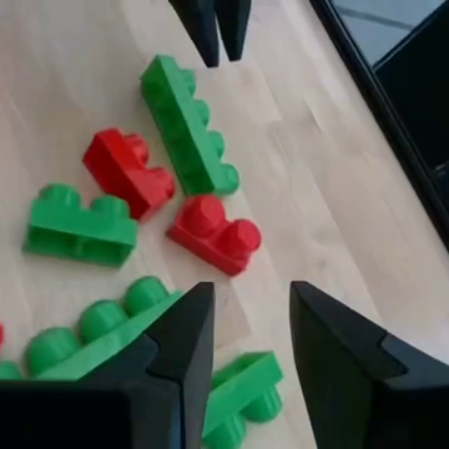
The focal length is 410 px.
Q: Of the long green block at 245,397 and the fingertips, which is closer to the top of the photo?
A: the fingertips
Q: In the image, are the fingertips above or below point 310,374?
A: above
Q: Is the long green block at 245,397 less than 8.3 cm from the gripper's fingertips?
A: no
